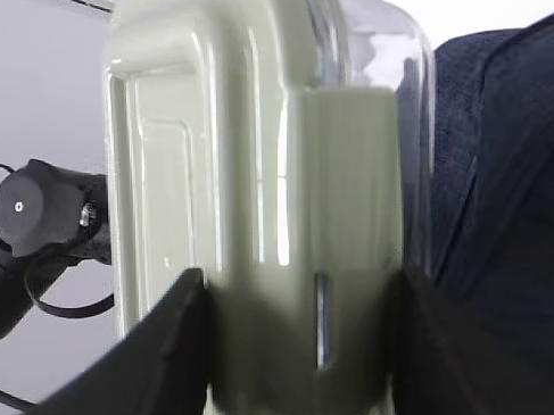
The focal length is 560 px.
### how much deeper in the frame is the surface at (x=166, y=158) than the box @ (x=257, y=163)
Around 2.8 cm

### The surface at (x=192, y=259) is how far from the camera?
Around 11.6 cm

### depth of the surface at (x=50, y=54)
Around 94.2 cm

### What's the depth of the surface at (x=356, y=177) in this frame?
Around 9.0 cm

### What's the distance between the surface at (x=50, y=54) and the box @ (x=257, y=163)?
Around 95.8 cm

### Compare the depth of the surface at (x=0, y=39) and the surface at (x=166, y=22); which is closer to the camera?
The surface at (x=166, y=22)

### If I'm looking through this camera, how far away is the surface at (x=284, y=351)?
Around 9.6 cm

